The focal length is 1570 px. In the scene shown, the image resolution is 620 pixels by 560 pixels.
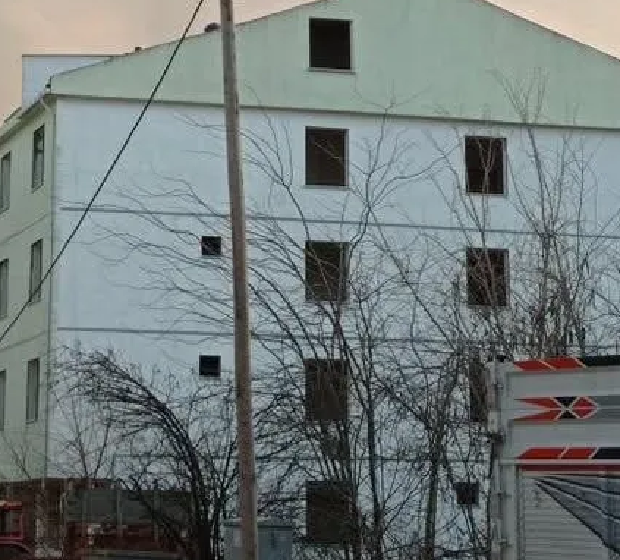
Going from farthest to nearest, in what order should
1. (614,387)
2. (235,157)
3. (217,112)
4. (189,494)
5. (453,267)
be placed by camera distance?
(217,112) → (453,267) → (189,494) → (235,157) → (614,387)

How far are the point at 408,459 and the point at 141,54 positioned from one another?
1960 centimetres

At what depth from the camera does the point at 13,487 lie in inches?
1612

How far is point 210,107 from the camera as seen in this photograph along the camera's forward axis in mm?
39244

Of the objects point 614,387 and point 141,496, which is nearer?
point 614,387

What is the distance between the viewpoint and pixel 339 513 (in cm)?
2098

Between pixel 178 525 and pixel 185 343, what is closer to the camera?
pixel 178 525

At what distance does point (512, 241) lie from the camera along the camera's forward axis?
3477 centimetres

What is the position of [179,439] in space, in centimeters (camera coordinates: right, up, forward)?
(-158, -193, 1906)

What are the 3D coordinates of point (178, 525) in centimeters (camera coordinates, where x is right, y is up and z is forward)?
(-162, -301, 1934)

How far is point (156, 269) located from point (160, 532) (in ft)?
60.7

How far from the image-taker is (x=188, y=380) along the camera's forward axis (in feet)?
125

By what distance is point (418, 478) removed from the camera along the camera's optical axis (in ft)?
73.1

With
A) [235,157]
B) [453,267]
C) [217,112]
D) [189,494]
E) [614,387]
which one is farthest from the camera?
[217,112]

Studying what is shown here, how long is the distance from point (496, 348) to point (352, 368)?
2094mm

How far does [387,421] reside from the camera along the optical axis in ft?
74.8

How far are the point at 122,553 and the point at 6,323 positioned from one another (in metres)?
25.7

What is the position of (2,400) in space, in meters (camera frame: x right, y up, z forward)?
(-8.36, -3.29, 42.50)

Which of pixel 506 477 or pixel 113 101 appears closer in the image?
pixel 506 477

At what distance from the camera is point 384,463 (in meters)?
24.0

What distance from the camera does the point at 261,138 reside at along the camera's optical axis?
3802 cm

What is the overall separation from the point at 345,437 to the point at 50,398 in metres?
17.7

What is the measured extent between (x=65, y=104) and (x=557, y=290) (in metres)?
19.4
